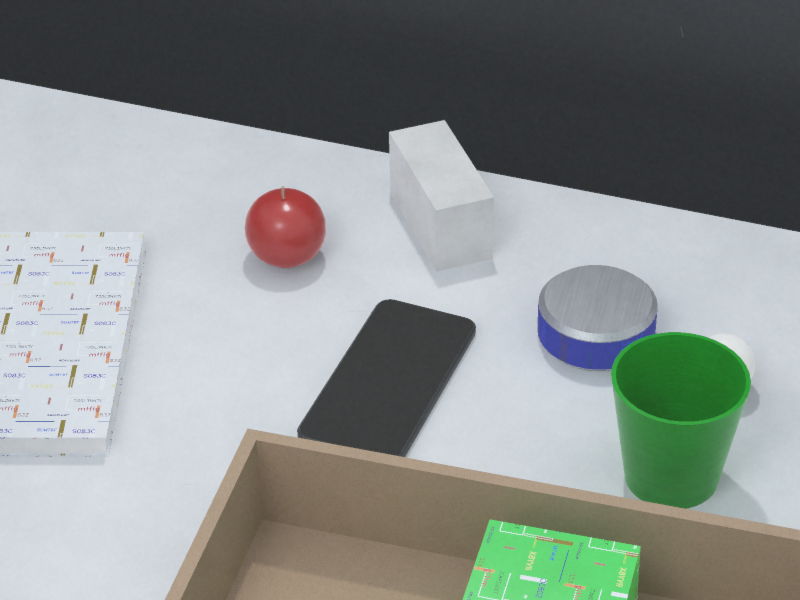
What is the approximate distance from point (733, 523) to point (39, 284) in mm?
562

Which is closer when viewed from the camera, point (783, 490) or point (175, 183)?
point (783, 490)

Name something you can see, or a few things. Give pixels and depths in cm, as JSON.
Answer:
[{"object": "block", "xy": [441, 195], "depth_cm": 156.7}, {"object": "cup", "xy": [682, 394], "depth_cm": 141.7}]

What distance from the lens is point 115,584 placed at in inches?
53.16

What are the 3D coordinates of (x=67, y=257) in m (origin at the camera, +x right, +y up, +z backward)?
(-0.249, 0.032, -1.580)

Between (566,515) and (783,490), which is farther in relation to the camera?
(783,490)

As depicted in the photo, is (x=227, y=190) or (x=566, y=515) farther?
(x=227, y=190)

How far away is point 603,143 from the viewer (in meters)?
1.81

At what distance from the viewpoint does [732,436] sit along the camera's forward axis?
136.6 cm

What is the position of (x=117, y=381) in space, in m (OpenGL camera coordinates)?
(-0.199, -0.057, -1.486)

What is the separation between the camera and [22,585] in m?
1.35

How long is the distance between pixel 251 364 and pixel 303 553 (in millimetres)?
193

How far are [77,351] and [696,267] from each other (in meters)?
0.47

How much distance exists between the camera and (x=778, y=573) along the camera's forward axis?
129.1cm

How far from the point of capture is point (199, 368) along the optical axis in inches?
59.41

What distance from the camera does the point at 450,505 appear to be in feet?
4.37

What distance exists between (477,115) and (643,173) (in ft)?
0.50

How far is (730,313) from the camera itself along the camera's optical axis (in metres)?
1.55
